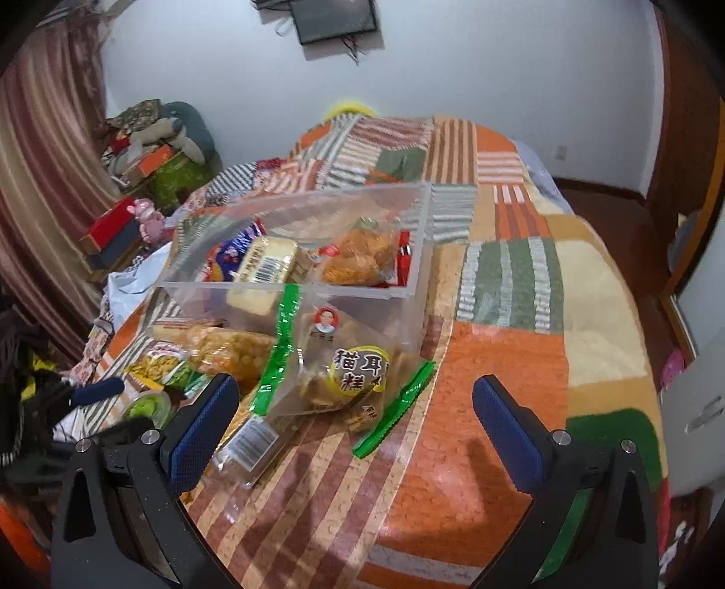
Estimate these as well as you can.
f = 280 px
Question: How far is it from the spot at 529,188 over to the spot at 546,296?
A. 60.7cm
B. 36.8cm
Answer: B. 36.8cm

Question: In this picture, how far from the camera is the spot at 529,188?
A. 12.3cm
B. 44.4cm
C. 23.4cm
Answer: B. 44.4cm

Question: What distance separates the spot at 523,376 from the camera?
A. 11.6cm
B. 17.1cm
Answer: B. 17.1cm

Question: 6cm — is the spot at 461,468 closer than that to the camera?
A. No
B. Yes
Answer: A. No

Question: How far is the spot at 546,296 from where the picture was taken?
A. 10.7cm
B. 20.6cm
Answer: B. 20.6cm

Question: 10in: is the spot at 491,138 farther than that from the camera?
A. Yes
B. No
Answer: A. Yes

